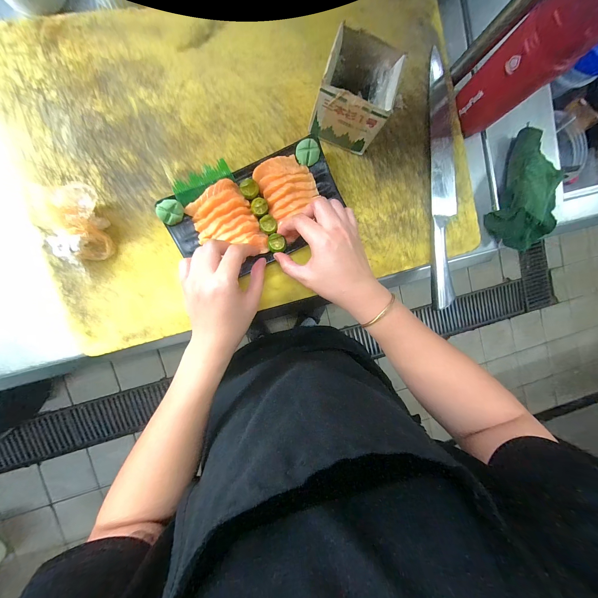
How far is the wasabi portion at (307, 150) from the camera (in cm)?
32.1
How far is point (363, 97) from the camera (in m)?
0.273
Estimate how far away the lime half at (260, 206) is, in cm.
32.1
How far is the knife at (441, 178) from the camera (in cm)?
37.4
